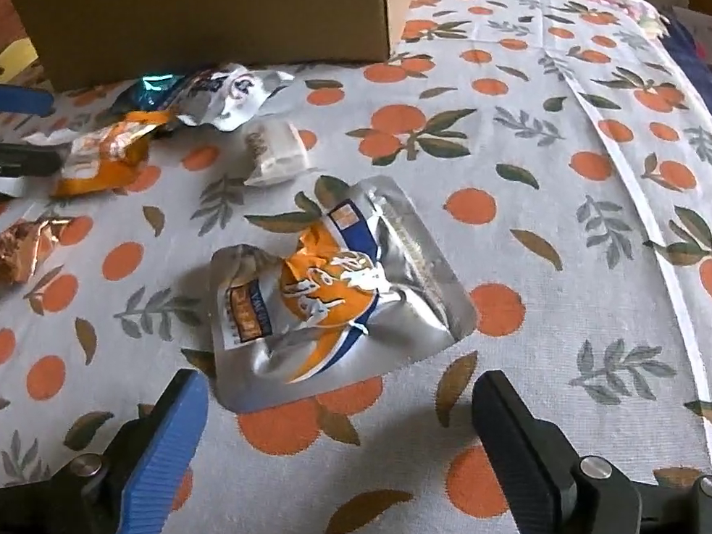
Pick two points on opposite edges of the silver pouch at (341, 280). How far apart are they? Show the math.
Physical size ≈ 8.3 cm
Edge pixels: (211, 324), (437, 248)
Apparent size = √((437 - 211)² + (324 - 248)²) = 238 px
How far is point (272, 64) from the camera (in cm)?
27.3
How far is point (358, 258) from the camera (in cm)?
14.5
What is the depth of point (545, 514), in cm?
6.5
